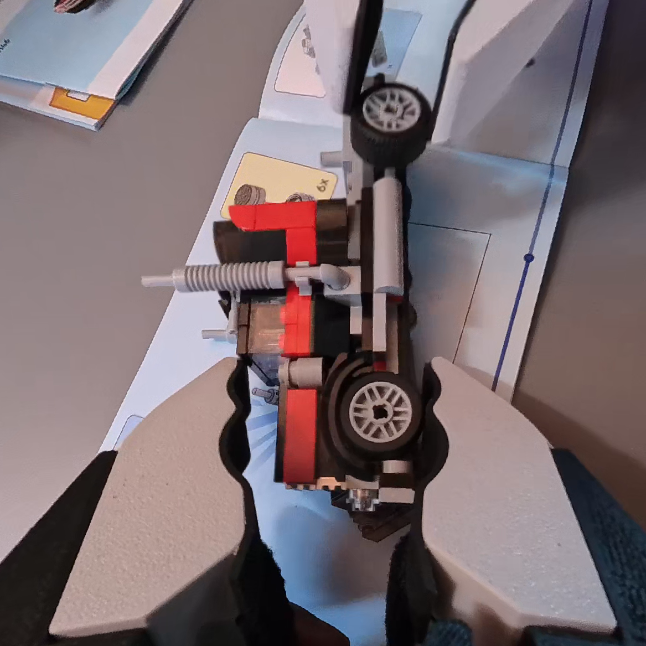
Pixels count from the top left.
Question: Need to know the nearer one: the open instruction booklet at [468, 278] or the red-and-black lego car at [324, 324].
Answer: the red-and-black lego car

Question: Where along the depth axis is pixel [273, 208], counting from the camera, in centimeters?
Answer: 12.7 cm

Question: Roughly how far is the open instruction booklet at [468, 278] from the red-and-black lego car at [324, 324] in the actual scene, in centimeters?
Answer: 6.5 cm

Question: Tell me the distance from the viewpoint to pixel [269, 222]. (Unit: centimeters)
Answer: 12.6 cm

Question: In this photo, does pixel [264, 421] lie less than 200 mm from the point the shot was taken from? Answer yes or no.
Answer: yes

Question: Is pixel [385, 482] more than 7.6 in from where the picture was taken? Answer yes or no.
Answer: no

